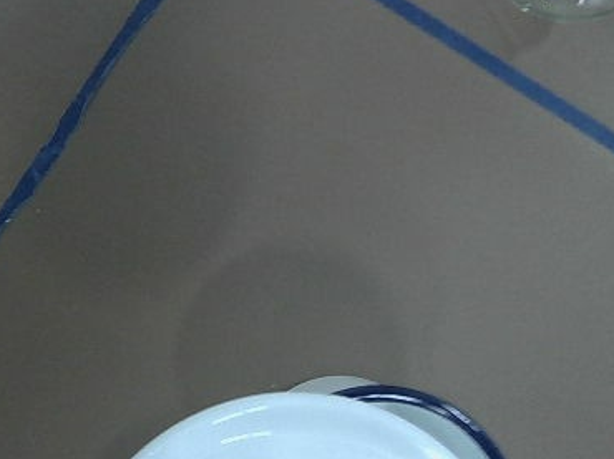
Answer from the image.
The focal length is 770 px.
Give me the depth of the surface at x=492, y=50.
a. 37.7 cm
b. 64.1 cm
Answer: a
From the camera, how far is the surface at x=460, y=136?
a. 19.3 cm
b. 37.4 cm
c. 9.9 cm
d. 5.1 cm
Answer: b
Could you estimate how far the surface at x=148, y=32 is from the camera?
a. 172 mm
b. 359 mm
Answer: b
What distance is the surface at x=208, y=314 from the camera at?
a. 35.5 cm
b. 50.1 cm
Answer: a
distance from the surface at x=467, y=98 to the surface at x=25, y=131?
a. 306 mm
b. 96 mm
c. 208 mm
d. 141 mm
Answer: c
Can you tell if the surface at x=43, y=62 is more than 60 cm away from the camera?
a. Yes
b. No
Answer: b
